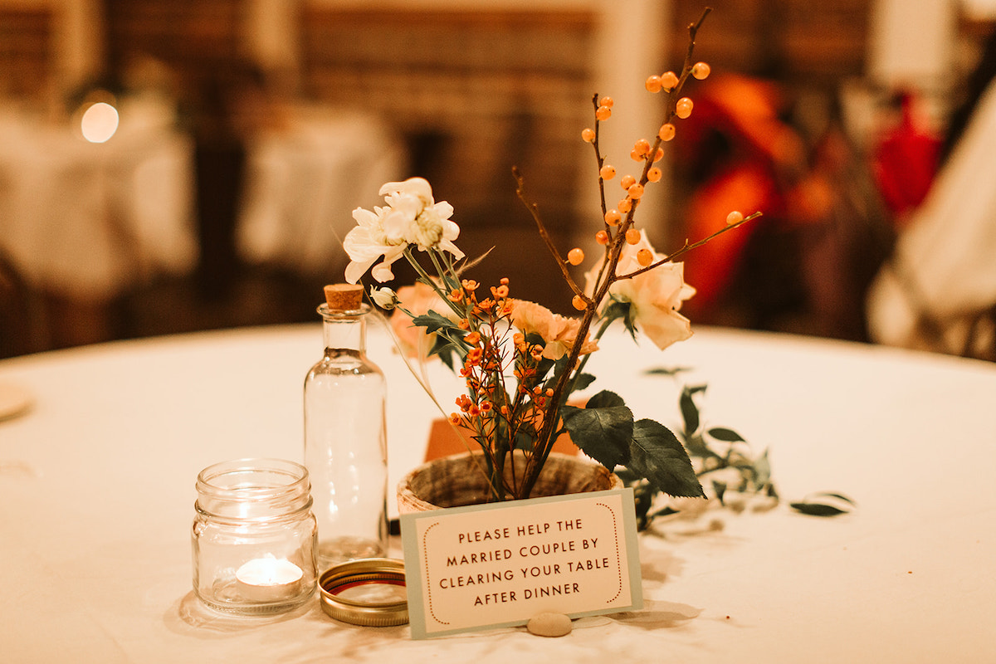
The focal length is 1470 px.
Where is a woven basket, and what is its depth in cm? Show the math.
Pixel: (473, 482)
Opposite edges: (397, 488), (621, 480)
Size in the image = √((621 − 397)² + (488 − 480)²) = 224 px
True size ≈ 14.4 cm
Depth = focal length × true size ÷ size in the image = 1470 × 14.4 ÷ 224 = 94.5 cm
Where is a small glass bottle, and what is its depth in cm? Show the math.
Pixel: (345, 435)
Opposite edges: (342, 284), (349, 559)
Size in the image = √((349 − 342)² + (559 − 284)²) = 275 px
True size ≈ 18.2 cm
Depth = focal length × true size ÷ size in the image = 1470 × 18.2 ÷ 275 = 97.3 cm
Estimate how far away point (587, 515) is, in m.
0.87
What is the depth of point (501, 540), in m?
0.85
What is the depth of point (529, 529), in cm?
85.9
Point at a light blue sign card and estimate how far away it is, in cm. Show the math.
Pixel: (519, 562)
Opposite edges: (404, 578), (636, 545)
Size in the image = √((636 − 404)² + (578 − 545)²) = 234 px
True size ≈ 13.6 cm
Depth = focal length × true size ÷ size in the image = 1470 × 13.6 ÷ 234 = 85.4 cm
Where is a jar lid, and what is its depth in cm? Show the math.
Pixel: (365, 593)
Opposite edges: (319, 588), (407, 597)
Size in the image = √((407 − 319)² + (597 − 588)²) = 88 px
True size ≈ 5.4 cm
Depth = focal length × true size ÷ size in the image = 1470 × 5.4 ÷ 88 = 90.2 cm
